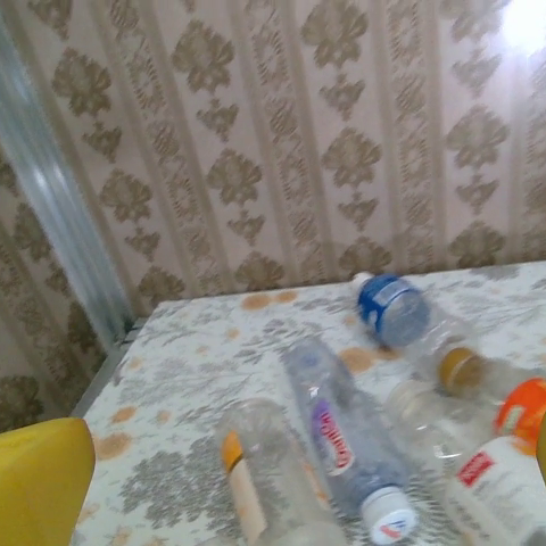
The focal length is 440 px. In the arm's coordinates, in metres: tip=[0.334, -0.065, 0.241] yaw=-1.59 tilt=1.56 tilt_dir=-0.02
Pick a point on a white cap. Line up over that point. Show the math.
White cap: at (389, 516)
Spot straight below the gripper: below the picture
Error right in the picture ≈ 0.017 m
Error up in the picture ≈ 0.102 m
Picture right, in the arm's axes = (cos(yaw), sin(yaw)) = (cos(-1.59), sin(-1.59)) = (-0.019, -1.000)
Picture up, in the arm's axes = (-sin(yaw), cos(yaw)) = (1.000, -0.019)
Move = error right * picture right + error up * picture up = 0.017 * (-0.019, -1.000) + 0.102 * (1.000, -0.019) = (0.102, -0.019) m
Target = tip + move = (0.334, -0.065) + (0.102, -0.019) = (0.436, -0.084) m
Length of the move = sqrt(0.102^2 + (-0.019)^2) = 0.104 m
Lined up already (within 0.02 m)? 0.104 >= 0.02, so no
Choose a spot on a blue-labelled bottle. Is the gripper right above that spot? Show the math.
Blue-labelled bottle: at (396, 308)
Spot straight below the gripper: below the picture
Error right in the picture ≈ 0.058 m
Error up in the picture ≈ 0.293 m
Picture right, in the arm's axes = (cos(yaw), sin(yaw)) = (cos(-1.59), sin(-1.59)) = (-0.019, -1.000)
Picture up, in the arm's axes = (-sin(yaw), cos(yaw)) = (1.000, -0.019)
Move = error right * picture right + error up * picture up = 0.058 * (-0.019, -1.000) + 0.293 * (1.000, -0.019) = (0.292, -0.064) m
Target = tip + move = (0.334, -0.065) + (0.292, -0.064) = (0.626, -0.129) m
Length of the move = sqrt(0.292^2 + (-0.064)^2) = 0.299 m
Lined up (within 0.02 m)? 0.299 >= 0.02, so no
